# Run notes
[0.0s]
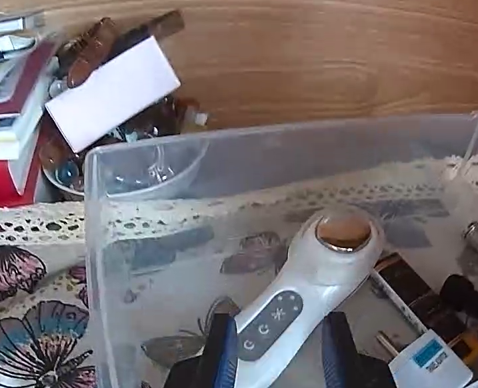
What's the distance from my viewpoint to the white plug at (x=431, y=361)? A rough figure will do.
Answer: 5 inches
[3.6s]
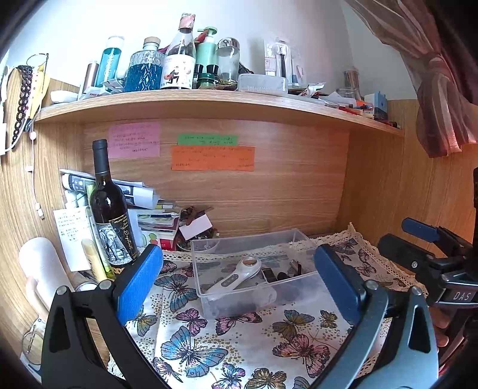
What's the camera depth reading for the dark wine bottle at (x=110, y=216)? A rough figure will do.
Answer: 10 inches
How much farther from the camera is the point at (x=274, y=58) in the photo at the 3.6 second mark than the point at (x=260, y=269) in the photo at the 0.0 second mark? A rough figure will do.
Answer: 5 inches
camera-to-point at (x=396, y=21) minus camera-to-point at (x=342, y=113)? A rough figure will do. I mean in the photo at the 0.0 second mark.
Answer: -2 inches
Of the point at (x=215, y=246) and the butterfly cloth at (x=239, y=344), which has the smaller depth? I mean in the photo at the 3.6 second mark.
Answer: the butterfly cloth at (x=239, y=344)
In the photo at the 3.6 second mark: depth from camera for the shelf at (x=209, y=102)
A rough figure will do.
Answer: 9 inches
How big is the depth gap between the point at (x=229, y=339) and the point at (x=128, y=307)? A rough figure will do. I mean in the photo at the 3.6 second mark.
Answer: 6 inches
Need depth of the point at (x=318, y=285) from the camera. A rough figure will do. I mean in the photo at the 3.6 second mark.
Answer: 12 inches
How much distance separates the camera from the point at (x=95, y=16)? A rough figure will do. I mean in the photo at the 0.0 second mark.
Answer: 10 inches
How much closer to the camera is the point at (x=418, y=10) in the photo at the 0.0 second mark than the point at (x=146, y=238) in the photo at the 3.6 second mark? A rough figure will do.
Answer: 2 inches
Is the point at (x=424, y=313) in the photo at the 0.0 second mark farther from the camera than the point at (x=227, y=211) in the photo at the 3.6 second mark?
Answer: no
